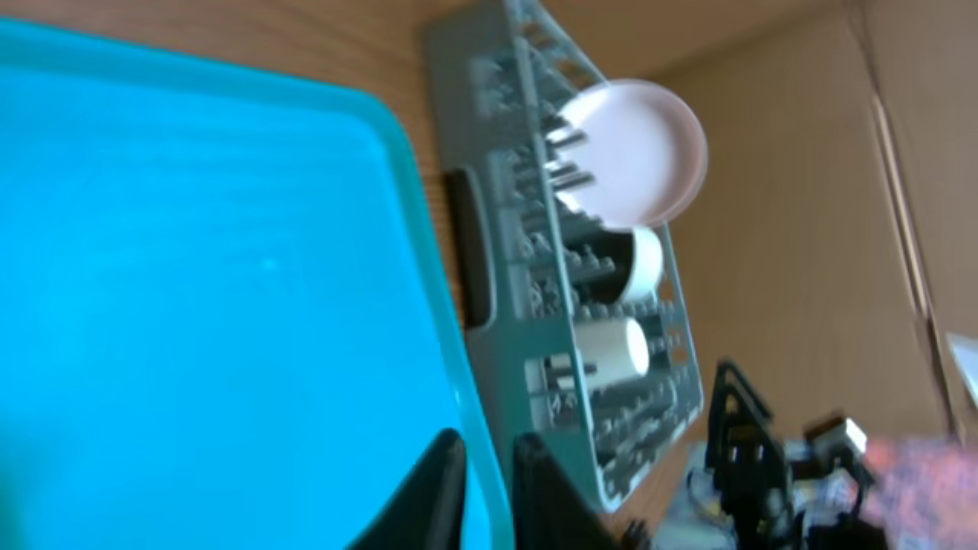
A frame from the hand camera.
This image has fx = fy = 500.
the teal tray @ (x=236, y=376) lateral offset from jaws:
Left 13.6 centimeters
lateral move to align with the rack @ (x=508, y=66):
Right 1.6 centimeters
Vertical direction from the gripper's centerline to the rack in wrist view:
Up
the rack z distance from camera:
45.1 centimeters
fingertip approach offset of the teal tray:
14.3 centimeters
